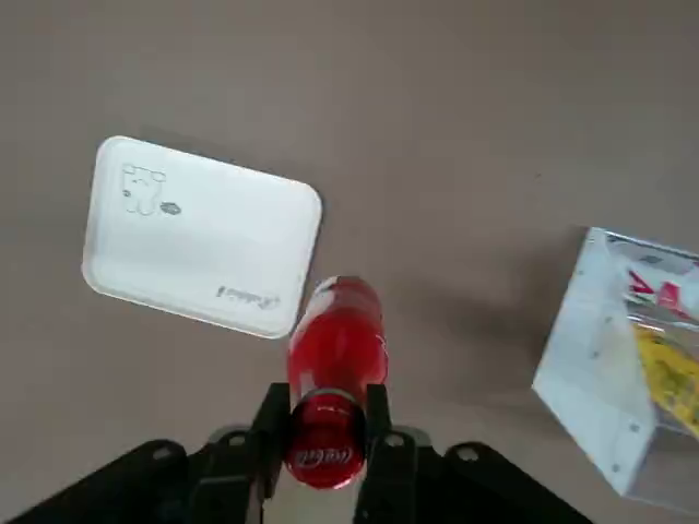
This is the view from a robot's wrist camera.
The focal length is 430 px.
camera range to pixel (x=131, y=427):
64.5 cm
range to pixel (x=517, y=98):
53.0 cm
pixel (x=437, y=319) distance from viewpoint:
58.9 cm
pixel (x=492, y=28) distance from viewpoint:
51.7 cm
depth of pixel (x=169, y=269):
59.3 cm
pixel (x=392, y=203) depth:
56.3 cm
